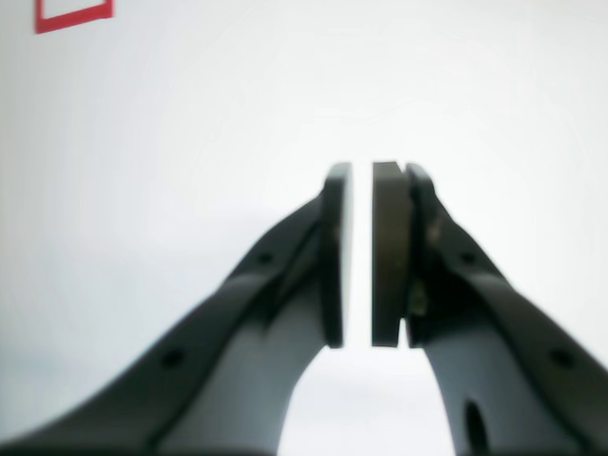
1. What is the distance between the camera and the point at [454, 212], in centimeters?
18.4 cm
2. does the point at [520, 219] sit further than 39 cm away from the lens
No
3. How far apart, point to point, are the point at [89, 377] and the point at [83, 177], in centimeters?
14.3 cm
